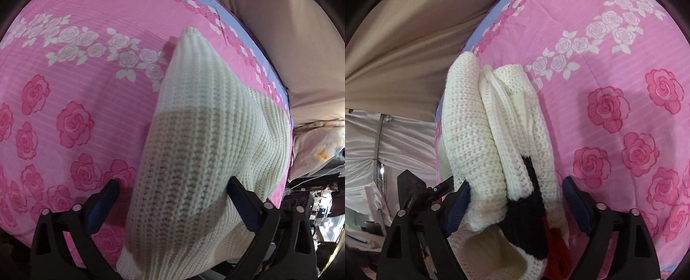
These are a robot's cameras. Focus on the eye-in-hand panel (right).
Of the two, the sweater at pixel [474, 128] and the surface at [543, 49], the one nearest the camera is the sweater at pixel [474, 128].
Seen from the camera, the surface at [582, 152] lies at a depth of 10.3 cm.
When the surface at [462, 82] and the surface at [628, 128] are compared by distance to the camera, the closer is the surface at [628, 128].
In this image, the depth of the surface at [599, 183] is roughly 8.9 cm.
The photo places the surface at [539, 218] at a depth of 9.8 cm.
